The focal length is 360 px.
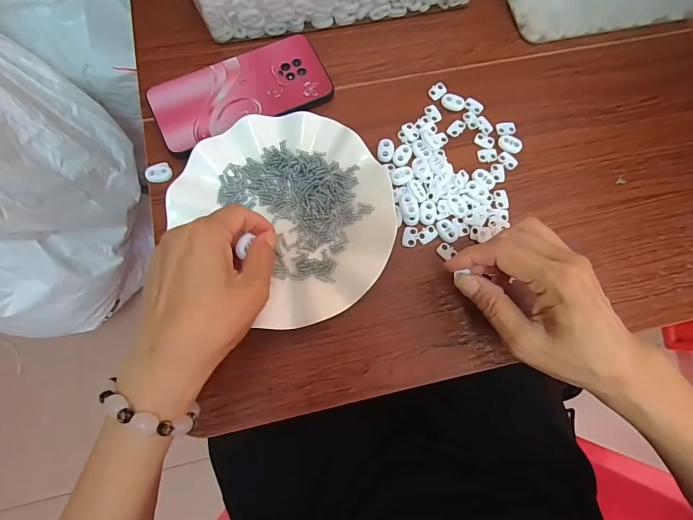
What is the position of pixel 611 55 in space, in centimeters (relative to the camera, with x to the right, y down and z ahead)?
(27.7, -21.4, 37.7)

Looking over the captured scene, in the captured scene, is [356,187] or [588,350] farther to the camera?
[356,187]

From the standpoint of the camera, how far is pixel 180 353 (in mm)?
202

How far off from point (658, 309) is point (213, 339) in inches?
14.59

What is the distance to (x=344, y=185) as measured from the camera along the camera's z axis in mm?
321

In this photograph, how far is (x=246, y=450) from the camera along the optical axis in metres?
0.39

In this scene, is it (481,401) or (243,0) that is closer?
(243,0)

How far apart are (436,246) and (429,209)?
0.112 feet

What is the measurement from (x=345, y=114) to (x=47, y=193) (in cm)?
42.9

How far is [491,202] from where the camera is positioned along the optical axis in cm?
33.2

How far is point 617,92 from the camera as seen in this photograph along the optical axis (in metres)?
0.37

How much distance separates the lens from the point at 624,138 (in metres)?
0.36

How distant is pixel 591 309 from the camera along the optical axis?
8.72 inches

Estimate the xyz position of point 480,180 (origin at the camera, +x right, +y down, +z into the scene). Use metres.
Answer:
(0.124, -0.074, 0.335)

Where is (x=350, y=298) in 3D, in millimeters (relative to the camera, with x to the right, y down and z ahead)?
(3, 31, 290)

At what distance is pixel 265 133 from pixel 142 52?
0.558 feet

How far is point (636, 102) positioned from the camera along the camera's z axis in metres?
0.37

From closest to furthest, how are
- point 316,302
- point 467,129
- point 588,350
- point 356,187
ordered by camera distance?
point 588,350, point 316,302, point 356,187, point 467,129

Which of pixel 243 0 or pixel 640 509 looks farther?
pixel 640 509

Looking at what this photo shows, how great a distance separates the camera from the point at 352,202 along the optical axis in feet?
1.05

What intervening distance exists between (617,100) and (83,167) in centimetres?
66.6

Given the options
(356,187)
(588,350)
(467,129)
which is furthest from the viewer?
(467,129)

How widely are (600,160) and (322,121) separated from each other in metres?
0.27
